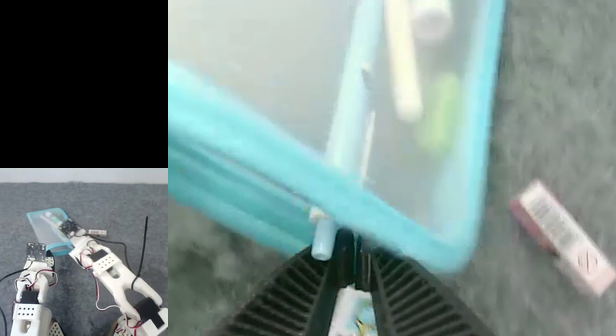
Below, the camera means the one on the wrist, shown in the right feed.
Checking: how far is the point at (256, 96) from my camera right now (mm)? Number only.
163
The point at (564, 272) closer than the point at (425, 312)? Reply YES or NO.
NO
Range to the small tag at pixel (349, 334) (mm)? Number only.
170
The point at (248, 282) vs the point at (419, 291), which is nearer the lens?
point at (419, 291)
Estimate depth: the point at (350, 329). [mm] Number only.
171
